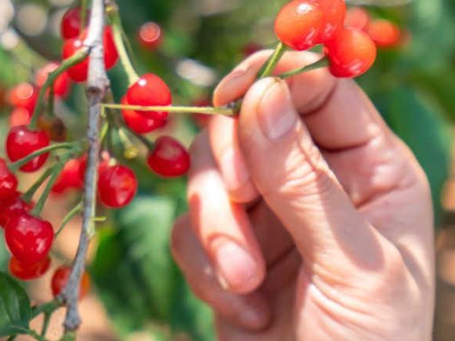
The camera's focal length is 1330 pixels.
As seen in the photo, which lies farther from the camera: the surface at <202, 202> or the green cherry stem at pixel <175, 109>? The surface at <202, 202>
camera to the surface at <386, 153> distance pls 520 millimetres
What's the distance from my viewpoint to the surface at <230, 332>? 586 millimetres
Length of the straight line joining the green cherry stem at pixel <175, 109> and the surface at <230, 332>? 203 millimetres
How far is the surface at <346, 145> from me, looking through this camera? 524 millimetres
